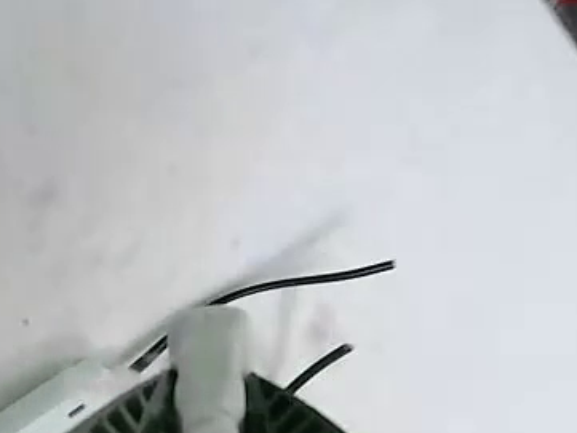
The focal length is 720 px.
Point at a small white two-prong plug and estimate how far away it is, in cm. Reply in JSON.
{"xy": [208, 387], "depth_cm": 11.7}
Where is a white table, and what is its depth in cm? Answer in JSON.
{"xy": [133, 61], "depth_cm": 29.3}
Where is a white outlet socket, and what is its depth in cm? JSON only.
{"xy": [59, 414], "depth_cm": 29.1}
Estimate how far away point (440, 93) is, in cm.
37.8
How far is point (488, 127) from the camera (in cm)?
39.7
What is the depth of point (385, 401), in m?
0.377
